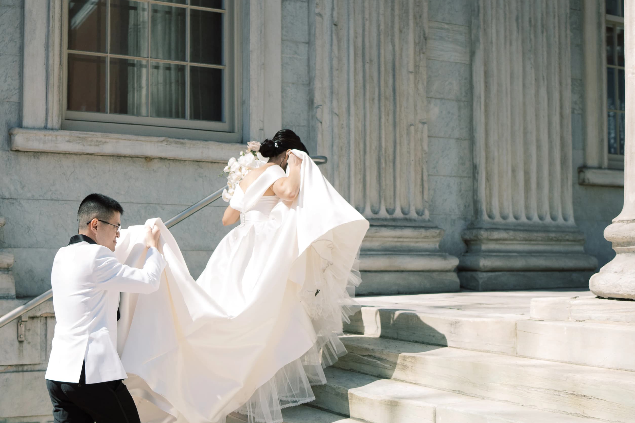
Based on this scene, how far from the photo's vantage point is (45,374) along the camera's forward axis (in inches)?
187

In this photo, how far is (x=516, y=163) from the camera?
8791 mm

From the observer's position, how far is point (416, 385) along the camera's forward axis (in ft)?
14.6

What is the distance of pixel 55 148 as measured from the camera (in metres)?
6.58

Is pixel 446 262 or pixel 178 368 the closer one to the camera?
pixel 178 368

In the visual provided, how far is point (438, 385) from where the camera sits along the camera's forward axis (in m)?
4.33

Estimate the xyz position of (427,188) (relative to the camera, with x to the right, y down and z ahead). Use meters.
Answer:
(1.18, -0.24, 8.40)

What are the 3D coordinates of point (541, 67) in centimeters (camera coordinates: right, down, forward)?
(252, -163, 898)

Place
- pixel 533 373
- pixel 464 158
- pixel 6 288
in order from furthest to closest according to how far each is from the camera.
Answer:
pixel 464 158
pixel 6 288
pixel 533 373

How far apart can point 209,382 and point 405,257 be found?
12.7 feet

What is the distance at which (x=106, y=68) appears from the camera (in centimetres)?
731

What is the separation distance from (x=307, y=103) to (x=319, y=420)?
4.21 metres

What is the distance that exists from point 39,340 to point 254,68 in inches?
132

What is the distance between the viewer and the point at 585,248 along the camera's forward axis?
927cm

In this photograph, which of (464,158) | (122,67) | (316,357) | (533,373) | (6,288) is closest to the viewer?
(533,373)

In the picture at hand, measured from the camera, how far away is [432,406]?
150 inches

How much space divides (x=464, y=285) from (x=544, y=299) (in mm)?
4023

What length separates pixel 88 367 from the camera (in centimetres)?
373

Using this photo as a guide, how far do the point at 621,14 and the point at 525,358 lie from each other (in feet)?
23.3

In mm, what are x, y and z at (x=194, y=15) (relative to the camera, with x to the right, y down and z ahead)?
(-1236, -1962, 7796)

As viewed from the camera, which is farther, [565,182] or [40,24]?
[565,182]

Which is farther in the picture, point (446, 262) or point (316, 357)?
point (446, 262)

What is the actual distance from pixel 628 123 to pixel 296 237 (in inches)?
81.2
